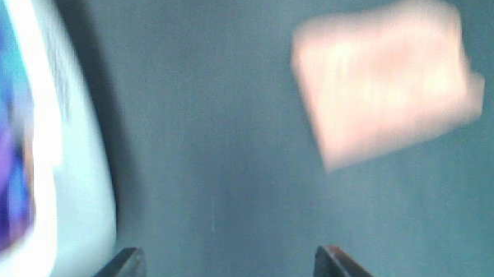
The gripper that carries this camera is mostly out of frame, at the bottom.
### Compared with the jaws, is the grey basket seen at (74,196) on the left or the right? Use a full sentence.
Horizontally, the grey basket seen at (74,196) is offset from the gripper to the left.

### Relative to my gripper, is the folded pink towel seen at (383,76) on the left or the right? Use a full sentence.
To bring the tool in line with the folded pink towel seen at (383,76), nudge it right.

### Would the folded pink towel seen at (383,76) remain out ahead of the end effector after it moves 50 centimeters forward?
no

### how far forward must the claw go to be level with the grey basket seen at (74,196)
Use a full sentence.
Projected onto the approach axis, the distance from the fingertips to the grey basket seen at (74,196) comes to 18.2 centimeters.

